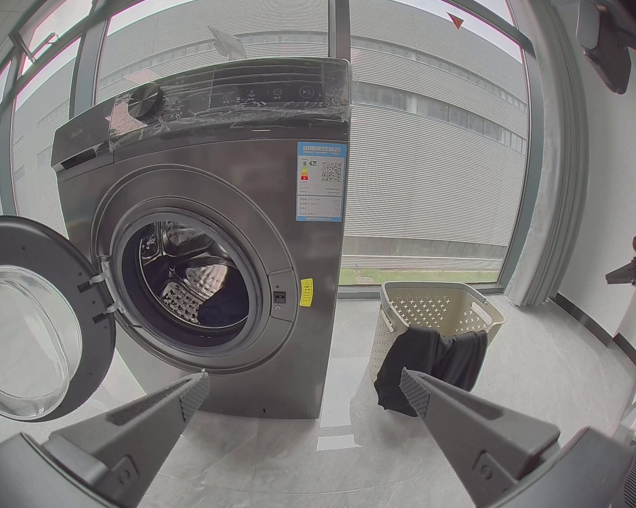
- the washing machine near (278, 339) compared to pixel (223, 419), nearer: the washing machine near (278, 339)
- distance camera to the label near (321, 180): 28 centimeters
- farthest of pixel (314, 391) and pixel (359, 170): pixel (359, 170)
